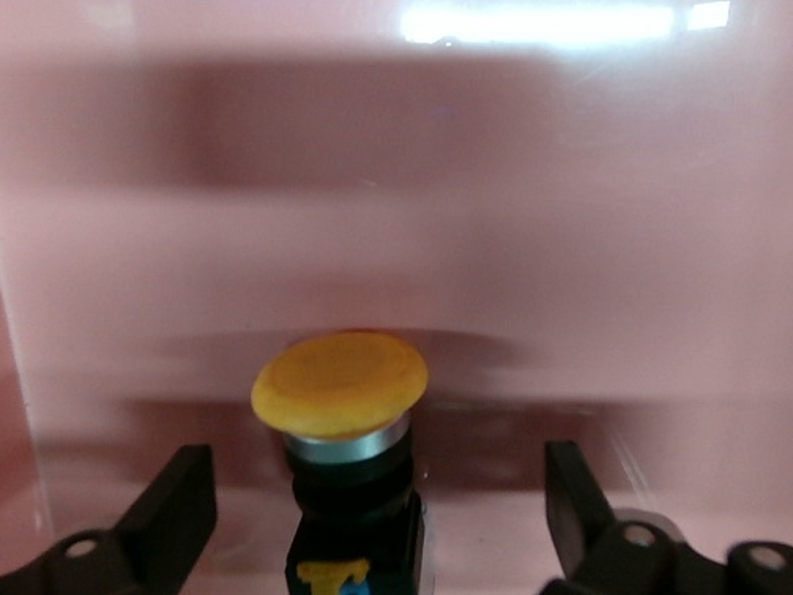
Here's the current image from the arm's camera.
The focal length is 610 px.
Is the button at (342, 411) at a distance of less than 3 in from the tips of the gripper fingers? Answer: Yes
